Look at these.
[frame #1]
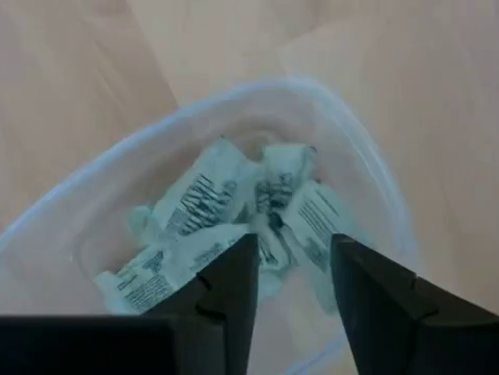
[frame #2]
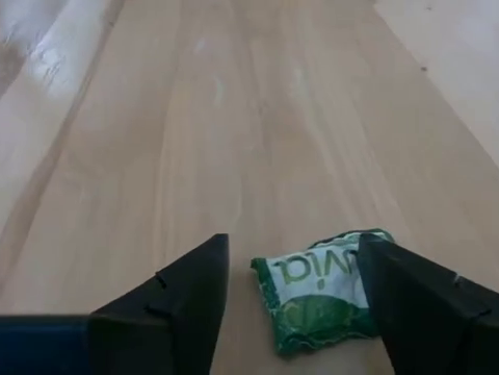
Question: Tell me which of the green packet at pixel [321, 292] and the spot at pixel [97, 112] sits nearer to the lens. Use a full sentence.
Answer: Between the green packet at pixel [321, 292] and the spot at pixel [97, 112], the one closer to the camera is the green packet at pixel [321, 292].

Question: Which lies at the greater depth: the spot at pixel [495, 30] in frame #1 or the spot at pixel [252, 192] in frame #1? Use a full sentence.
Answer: Of the spot at pixel [495, 30] in frame #1 and the spot at pixel [252, 192] in frame #1, the one farther from the camera is the spot at pixel [495, 30] in frame #1.

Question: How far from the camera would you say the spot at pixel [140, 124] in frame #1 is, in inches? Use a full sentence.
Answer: In camera coordinates, the spot at pixel [140, 124] in frame #1 has a depth of 5.7 inches.

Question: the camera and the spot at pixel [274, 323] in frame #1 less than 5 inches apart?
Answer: No

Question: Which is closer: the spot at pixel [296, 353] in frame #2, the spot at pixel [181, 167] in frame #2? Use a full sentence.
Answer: When the spot at pixel [296, 353] in frame #2 and the spot at pixel [181, 167] in frame #2 are compared by distance to the camera, the closer is the spot at pixel [296, 353] in frame #2.

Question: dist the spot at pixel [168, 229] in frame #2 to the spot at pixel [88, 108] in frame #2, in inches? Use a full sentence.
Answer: The actual distance between the spot at pixel [168, 229] in frame #2 and the spot at pixel [88, 108] in frame #2 is close to 3.3 inches.

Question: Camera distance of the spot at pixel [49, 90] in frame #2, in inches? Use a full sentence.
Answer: The spot at pixel [49, 90] in frame #2 sits 6.7 inches from the camera.

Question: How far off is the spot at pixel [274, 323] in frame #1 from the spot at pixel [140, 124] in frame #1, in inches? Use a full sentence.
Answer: The spot at pixel [140, 124] in frame #1 and the spot at pixel [274, 323] in frame #1 are 4.4 inches apart.

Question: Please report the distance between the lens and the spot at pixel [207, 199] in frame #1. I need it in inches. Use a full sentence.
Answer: The distance from the camera to the spot at pixel [207, 199] in frame #1 is 4.7 inches.

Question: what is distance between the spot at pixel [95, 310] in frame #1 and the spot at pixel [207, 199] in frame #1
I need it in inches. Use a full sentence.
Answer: The direct distance between the spot at pixel [95, 310] in frame #1 and the spot at pixel [207, 199] in frame #1 works out to 3.4 inches.

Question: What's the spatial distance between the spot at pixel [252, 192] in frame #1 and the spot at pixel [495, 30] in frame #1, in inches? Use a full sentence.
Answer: Measured point to point, the spot at pixel [252, 192] in frame #1 and the spot at pixel [495, 30] in frame #1 are 5.1 inches apart.

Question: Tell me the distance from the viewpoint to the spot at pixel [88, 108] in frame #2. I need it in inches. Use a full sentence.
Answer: Along the camera's viewing axis, the spot at pixel [88, 108] in frame #2 is 6.3 inches out.

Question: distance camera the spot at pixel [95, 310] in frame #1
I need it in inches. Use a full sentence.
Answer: The spot at pixel [95, 310] in frame #1 sits 6.2 inches from the camera.

